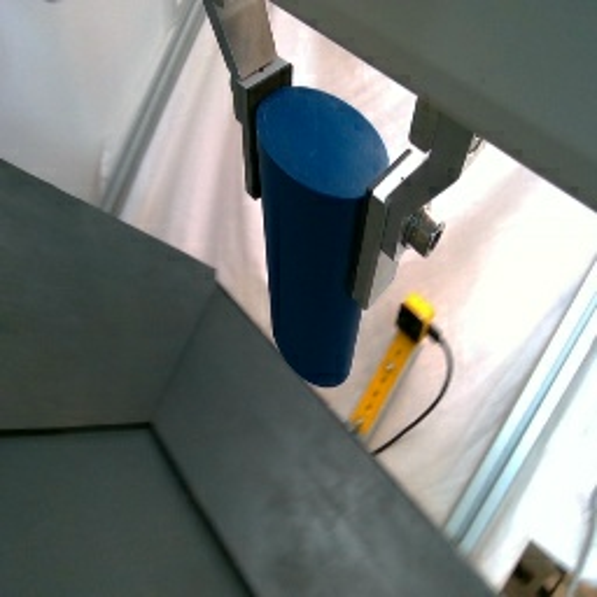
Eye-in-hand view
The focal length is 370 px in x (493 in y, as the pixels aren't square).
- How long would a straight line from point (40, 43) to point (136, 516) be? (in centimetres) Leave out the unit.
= 78.0
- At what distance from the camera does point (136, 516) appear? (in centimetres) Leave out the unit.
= 38.8
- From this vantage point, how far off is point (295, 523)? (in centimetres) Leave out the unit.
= 44.4
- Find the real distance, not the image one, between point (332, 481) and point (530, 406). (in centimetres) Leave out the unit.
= 27.6
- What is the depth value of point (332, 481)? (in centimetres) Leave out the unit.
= 47.7
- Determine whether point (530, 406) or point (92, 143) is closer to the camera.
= point (530, 406)
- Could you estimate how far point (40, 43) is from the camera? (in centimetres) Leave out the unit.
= 76.2
